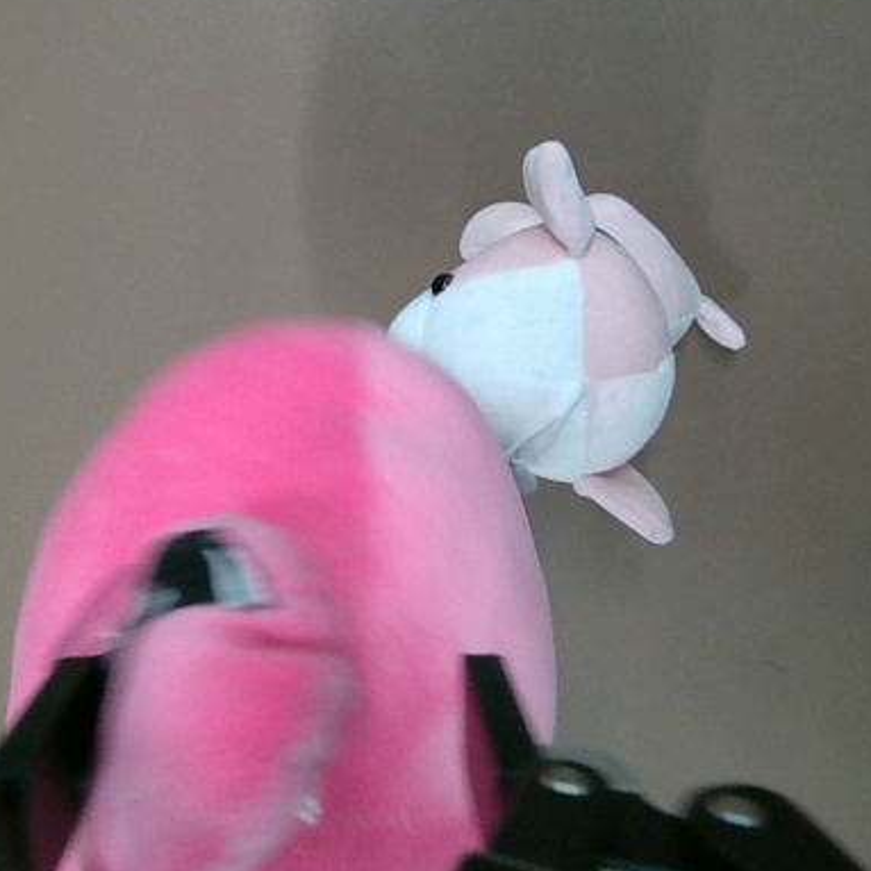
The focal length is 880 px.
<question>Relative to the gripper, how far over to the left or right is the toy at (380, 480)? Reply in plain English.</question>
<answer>Probably 2.0 cm right.</answer>
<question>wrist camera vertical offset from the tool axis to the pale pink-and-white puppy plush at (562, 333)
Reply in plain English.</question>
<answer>5.4 cm up relative to the gripper axis.</answer>
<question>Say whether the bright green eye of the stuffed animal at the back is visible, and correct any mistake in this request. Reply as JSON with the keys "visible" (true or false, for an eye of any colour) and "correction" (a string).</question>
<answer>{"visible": true, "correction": "The visible eye is black, not bright green."}</answer>
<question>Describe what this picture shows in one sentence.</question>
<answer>A black gripper is at a bright pink plush object in the foreground, with a pale pink-and-white stuffed animal lying behind it on a plain grey-brown surface.</answer>
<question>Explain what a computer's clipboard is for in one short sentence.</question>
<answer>It temporarily holds copied or cut data so that it can be pasted elsewhere.</answer>
